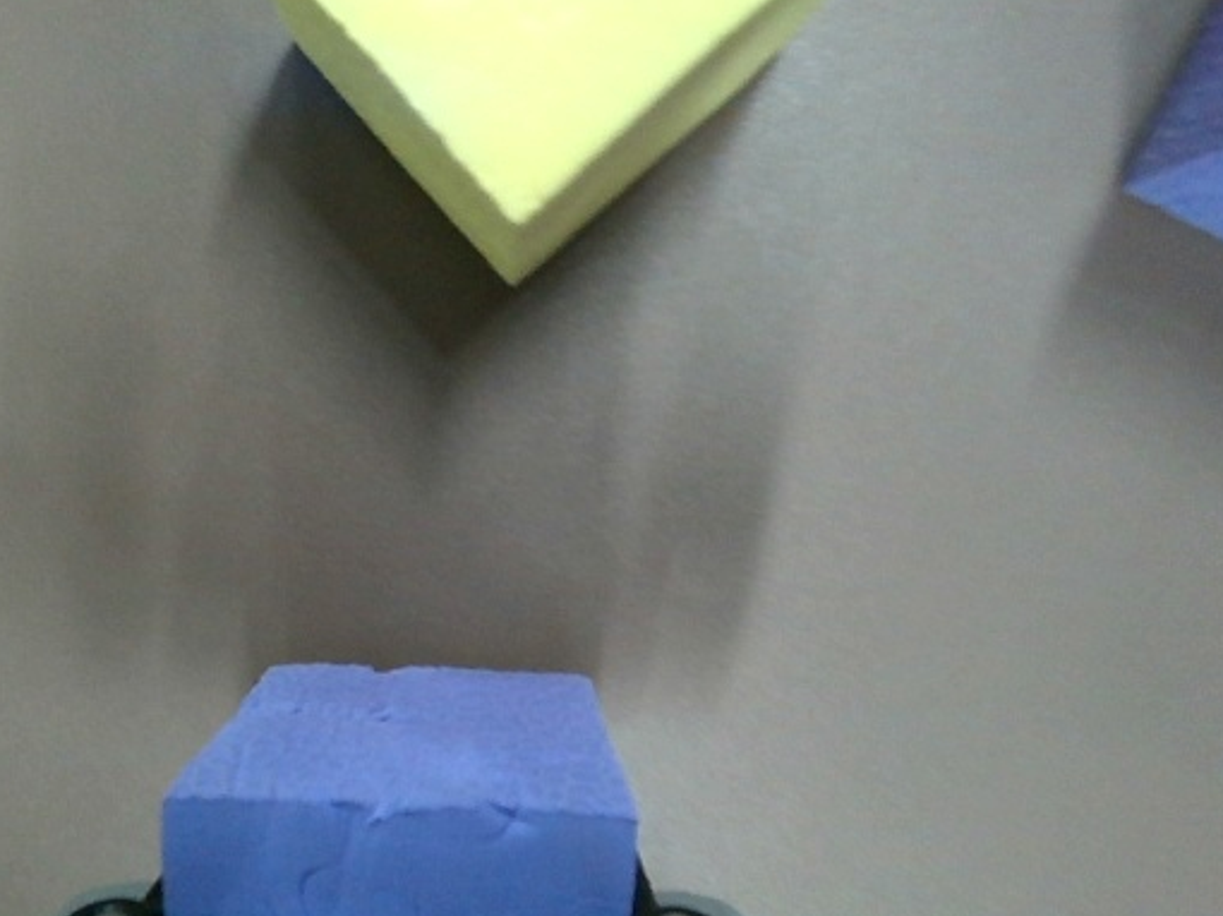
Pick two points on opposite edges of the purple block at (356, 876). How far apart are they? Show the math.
Actual span ≈ 5.7 cm
Edges: (164, 876), (634, 876)
Apparent span = 634 − 164 = 470 px
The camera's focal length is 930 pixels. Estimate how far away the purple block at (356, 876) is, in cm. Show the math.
Depth = focal length × actual span ÷ apparent span = 930 × 5.7 ÷ 470 = 11.3 cm
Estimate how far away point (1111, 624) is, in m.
0.17
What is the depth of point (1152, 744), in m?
0.18
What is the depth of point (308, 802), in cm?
11.2
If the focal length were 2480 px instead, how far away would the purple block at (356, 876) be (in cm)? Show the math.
Depth = focal length × actual span ÷ apparent span = 2480 × 5.7 ÷ 470 = 30.1 cm
